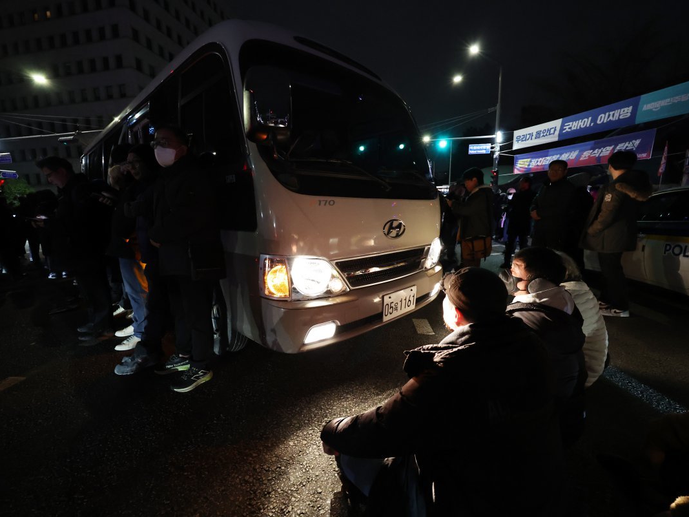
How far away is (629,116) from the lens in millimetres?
14987

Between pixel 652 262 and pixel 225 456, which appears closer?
pixel 225 456

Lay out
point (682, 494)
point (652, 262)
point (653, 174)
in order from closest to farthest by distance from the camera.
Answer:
point (682, 494)
point (652, 262)
point (653, 174)

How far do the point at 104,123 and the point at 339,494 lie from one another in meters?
50.0

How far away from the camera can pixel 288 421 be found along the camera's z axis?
2348 mm

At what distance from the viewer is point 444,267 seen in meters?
7.05

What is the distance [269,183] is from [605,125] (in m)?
19.8

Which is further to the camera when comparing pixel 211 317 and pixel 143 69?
pixel 143 69

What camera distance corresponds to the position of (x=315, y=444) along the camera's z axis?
2.14 metres

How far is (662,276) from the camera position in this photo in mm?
4572

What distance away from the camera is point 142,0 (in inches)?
1523

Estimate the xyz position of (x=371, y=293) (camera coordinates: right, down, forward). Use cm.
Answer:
(21, 28, 262)

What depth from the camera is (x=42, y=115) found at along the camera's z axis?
39363mm

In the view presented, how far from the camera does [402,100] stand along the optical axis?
3.69 m

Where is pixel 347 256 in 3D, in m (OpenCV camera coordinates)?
(0.02, -0.01, 2.48)

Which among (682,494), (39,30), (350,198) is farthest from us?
(39,30)

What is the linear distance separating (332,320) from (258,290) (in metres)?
0.57

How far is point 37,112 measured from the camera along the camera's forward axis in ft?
130

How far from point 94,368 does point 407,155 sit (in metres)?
3.77

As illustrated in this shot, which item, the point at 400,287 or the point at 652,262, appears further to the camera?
the point at 652,262

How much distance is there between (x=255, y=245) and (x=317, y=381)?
4.40 feet

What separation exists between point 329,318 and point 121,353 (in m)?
2.55

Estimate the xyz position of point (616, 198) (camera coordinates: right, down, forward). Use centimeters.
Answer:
(327, -72, 408)
